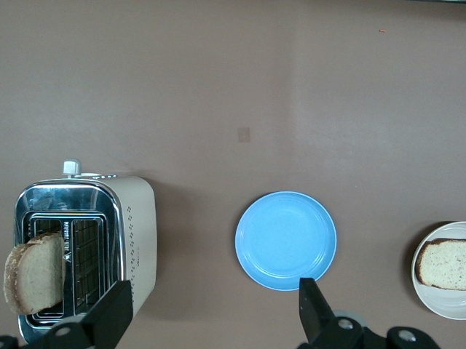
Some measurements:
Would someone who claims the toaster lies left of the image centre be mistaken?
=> no
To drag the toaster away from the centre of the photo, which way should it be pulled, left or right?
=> left
